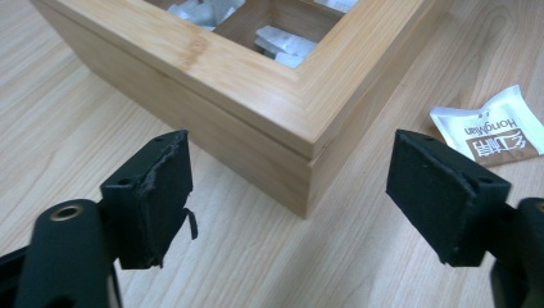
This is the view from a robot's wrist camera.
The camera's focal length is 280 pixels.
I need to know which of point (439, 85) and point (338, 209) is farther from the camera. point (439, 85)
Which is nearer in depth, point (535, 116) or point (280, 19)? point (280, 19)
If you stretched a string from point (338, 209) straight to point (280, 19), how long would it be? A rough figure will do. 119 millimetres
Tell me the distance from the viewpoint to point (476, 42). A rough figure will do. 225 millimetres
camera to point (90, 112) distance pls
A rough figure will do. 222 millimetres
